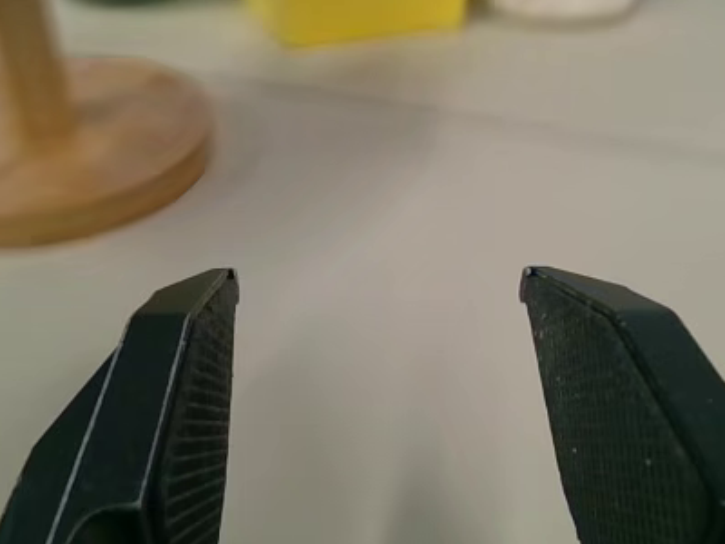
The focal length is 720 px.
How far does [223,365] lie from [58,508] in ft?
0.109

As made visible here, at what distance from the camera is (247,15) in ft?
1.331

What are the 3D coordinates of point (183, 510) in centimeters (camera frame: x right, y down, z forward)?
(-1.7, 2.2, 6.5)

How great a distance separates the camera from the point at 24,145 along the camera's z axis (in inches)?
9.76

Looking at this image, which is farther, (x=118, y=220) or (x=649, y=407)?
(x=118, y=220)

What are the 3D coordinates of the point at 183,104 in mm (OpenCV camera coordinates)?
(-72, -67, 283)

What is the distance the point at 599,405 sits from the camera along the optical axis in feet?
0.259

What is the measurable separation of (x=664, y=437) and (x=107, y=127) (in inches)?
9.65

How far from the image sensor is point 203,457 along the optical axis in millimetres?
73

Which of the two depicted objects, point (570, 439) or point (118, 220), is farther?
point (118, 220)

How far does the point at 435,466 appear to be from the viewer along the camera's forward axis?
0.501ft

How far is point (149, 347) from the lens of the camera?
0.071 meters

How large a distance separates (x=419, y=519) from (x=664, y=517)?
8.6 cm

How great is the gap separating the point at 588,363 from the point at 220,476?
0.043 metres

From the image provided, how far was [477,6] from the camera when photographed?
42.4 centimetres

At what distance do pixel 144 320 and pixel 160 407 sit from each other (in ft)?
0.042

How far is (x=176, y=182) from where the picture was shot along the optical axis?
250mm

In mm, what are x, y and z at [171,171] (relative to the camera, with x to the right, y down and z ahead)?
(-67, -35, 247)

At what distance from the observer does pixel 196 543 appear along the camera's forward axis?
2.73 inches
